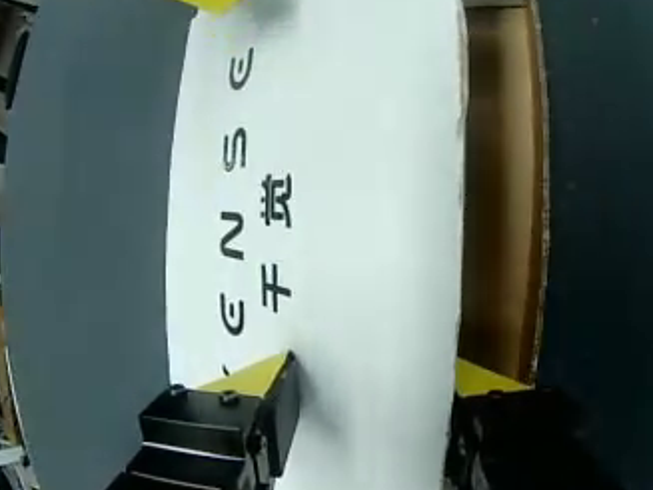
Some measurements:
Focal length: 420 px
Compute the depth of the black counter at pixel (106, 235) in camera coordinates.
About 286 millimeters.

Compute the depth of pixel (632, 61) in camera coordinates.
About 113 millimeters.

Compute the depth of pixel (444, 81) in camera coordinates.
About 87 millimeters.

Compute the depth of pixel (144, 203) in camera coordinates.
About 257 millimeters.

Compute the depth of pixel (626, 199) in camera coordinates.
About 118 millimeters.

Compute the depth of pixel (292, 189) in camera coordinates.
About 124 millimeters.

